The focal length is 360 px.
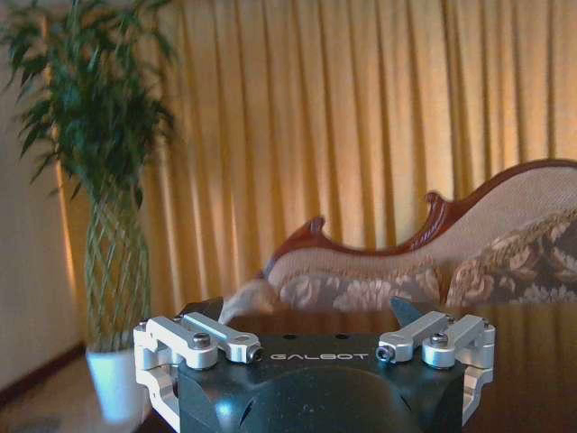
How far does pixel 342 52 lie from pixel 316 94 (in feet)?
0.97

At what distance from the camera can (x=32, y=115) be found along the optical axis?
1572 mm

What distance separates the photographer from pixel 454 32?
213.1 centimetres

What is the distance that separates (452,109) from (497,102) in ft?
0.95

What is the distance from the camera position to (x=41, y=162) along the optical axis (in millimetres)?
1586

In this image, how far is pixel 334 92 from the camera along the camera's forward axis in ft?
7.30

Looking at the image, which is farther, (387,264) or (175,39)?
(175,39)

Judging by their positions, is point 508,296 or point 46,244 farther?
point 46,244

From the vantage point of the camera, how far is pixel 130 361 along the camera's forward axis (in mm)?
1599

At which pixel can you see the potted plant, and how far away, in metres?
[113,217], 1.727 metres

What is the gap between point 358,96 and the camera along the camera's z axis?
2.21 metres

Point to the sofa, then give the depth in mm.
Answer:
(424, 262), 1564 mm

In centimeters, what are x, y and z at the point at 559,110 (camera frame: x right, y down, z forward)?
(161.4, -66.1, 210.1)

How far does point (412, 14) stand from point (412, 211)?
1.20 meters

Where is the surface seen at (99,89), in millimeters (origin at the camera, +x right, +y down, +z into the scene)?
(-862, -595, 1594)

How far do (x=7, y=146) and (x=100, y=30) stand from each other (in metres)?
0.95

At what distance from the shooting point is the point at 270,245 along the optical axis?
91.94 inches

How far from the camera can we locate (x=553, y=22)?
81.62 inches

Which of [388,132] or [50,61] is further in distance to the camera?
[388,132]
